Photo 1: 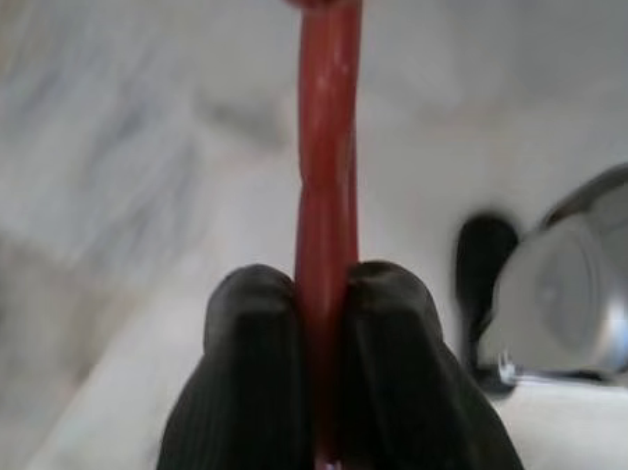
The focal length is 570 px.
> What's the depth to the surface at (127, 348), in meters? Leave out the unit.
0.698
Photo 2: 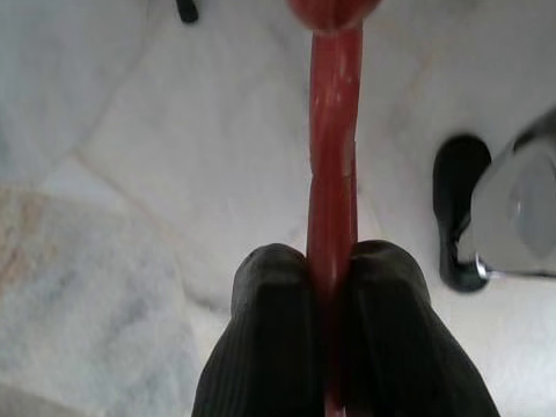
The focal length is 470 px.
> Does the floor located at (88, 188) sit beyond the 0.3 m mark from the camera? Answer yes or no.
Yes
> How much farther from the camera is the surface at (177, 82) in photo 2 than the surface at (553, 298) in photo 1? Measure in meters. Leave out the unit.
0.357
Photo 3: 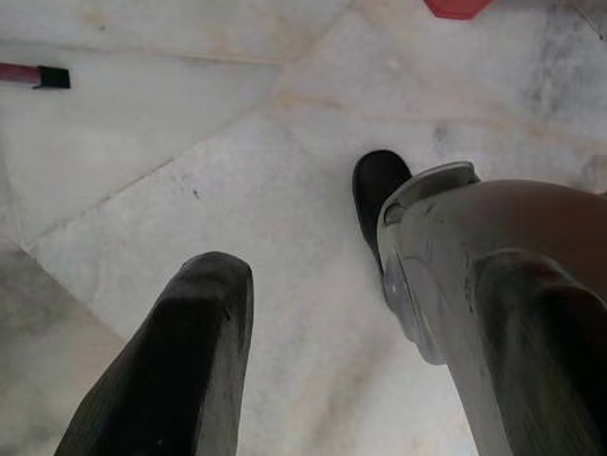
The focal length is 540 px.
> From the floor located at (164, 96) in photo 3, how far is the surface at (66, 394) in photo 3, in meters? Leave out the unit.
0.387
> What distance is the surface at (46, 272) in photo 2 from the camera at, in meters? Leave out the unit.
0.717
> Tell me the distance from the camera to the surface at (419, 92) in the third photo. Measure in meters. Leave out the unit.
0.603
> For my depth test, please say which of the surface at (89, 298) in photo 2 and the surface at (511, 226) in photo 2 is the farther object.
surface at (89, 298) in photo 2
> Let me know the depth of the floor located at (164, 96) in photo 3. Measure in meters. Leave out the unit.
0.618
